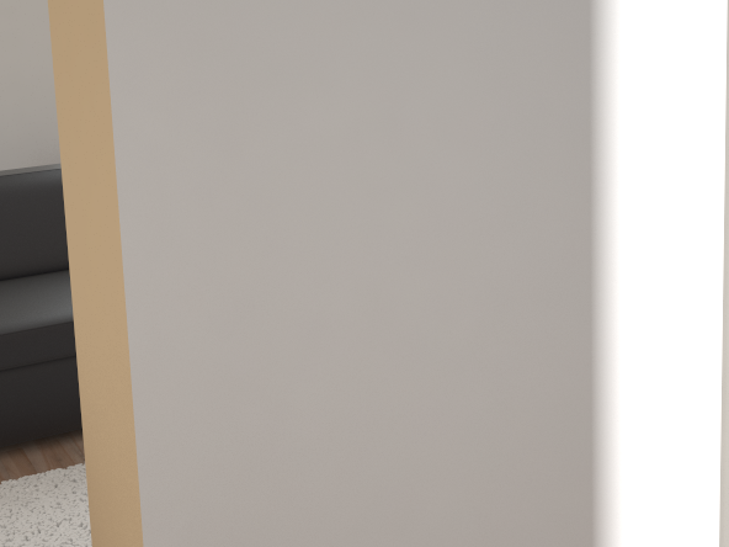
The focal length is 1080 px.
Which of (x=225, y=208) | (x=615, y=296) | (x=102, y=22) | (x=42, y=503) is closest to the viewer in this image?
(x=102, y=22)

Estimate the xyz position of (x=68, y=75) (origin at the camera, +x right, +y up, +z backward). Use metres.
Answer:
(-0.37, 0.25, -1.32)

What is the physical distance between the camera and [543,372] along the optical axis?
1.59m

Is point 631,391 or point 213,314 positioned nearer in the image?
point 213,314

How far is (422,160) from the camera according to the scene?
1410mm

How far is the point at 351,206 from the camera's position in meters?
1.37

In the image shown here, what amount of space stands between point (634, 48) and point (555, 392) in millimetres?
503

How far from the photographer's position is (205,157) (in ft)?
4.11

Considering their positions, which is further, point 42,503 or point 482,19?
point 42,503

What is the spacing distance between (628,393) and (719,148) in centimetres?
39

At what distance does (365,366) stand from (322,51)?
1.36ft

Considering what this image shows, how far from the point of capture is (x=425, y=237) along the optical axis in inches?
56.6

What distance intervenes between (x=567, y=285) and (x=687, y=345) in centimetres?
27

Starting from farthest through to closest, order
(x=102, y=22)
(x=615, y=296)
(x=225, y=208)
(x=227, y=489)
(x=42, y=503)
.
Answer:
(x=42, y=503) → (x=615, y=296) → (x=227, y=489) → (x=225, y=208) → (x=102, y=22)

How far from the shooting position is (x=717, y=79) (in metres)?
1.64

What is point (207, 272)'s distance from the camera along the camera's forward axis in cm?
129

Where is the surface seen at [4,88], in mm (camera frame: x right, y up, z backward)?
(-1698, 866, -4938)

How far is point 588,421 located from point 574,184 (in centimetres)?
36

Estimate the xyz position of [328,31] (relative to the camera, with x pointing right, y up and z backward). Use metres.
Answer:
(-0.04, 0.29, -1.30)

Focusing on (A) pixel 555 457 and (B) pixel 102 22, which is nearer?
(B) pixel 102 22

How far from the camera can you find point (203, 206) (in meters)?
1.27

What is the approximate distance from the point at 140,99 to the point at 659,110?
0.79m

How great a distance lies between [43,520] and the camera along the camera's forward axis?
324 centimetres
